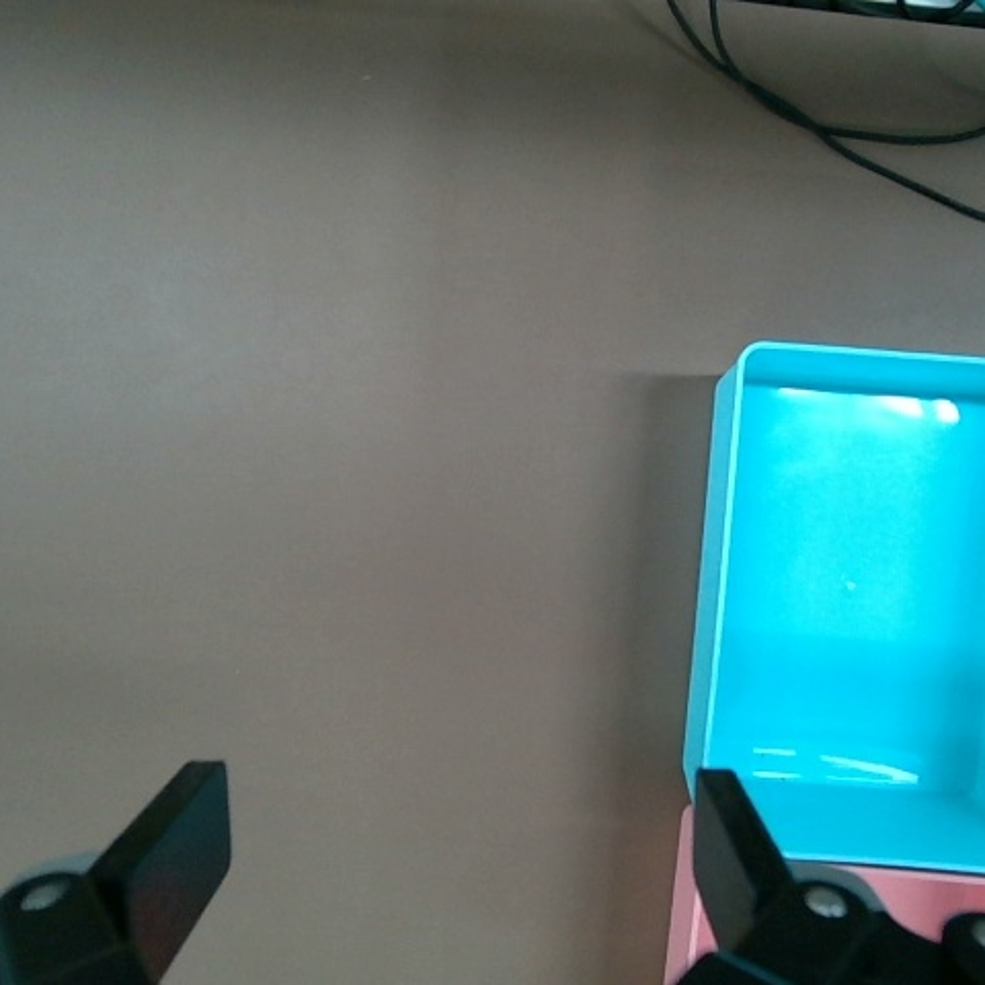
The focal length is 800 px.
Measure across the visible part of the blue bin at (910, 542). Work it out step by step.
True size ≈ 32.0 cm
Opposite edges: (882, 864), (928, 355)
Apparent size = √((928 − 882)² + (864 − 355)²) = 511 px
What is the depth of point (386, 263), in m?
0.580
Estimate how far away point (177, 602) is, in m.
0.594
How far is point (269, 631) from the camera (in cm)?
59.4
